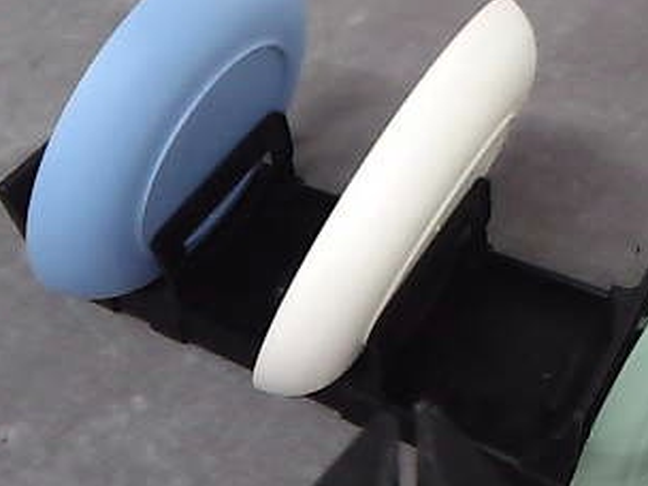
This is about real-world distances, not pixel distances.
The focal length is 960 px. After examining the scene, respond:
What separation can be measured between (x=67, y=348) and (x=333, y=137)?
0.204 m

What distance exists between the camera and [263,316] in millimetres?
506

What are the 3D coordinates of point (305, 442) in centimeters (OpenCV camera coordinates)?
(-0.8, 9.5, 46.6)

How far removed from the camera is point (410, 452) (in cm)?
42.8

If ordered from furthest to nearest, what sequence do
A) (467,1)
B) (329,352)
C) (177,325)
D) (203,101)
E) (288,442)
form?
(467,1), (177,325), (288,442), (203,101), (329,352)

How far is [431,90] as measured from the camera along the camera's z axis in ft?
1.096

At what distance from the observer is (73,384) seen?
1.683 feet

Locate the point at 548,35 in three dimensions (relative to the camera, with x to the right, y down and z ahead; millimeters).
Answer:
(152, -140, 637)

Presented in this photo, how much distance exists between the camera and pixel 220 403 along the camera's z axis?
48.9 cm

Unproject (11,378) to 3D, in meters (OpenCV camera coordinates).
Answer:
(-0.162, 0.070, 0.524)

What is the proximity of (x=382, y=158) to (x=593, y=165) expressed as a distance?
0.862 ft

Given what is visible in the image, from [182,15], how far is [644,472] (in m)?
0.268

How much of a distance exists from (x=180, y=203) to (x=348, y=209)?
0.533ft

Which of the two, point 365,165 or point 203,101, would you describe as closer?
point 365,165

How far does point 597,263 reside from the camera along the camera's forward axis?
1.656 ft

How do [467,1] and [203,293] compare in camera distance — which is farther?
[467,1]

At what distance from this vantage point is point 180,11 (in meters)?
0.408

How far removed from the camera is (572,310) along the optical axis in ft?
1.566

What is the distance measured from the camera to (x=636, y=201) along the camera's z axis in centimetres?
52.8

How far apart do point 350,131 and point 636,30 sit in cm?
20.3

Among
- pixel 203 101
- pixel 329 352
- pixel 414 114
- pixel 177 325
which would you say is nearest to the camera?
pixel 414 114

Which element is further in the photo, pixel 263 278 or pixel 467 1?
pixel 467 1

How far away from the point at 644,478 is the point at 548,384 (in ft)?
0.259
